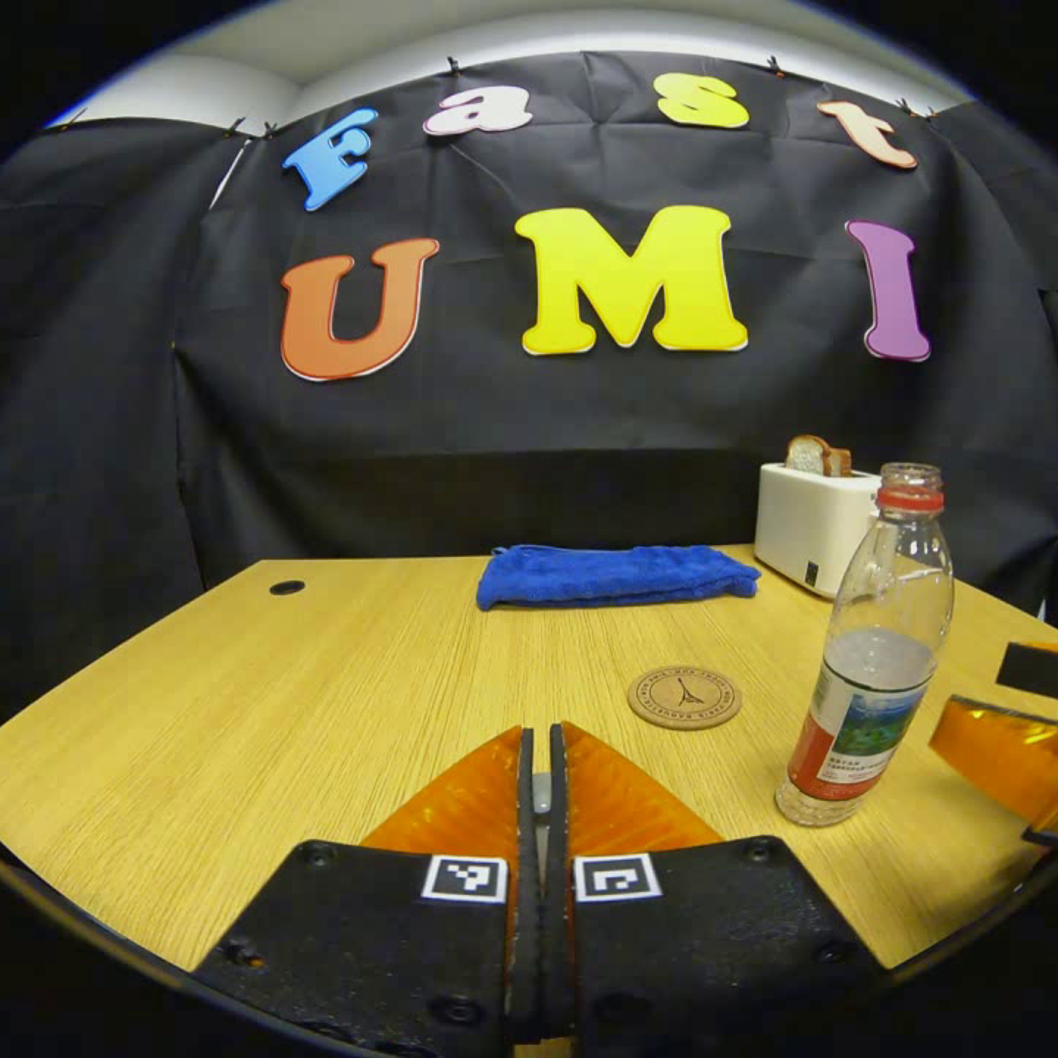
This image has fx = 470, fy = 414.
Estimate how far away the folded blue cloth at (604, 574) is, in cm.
58.7
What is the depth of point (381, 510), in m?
0.734
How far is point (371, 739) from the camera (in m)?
0.297
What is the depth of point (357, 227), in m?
0.643
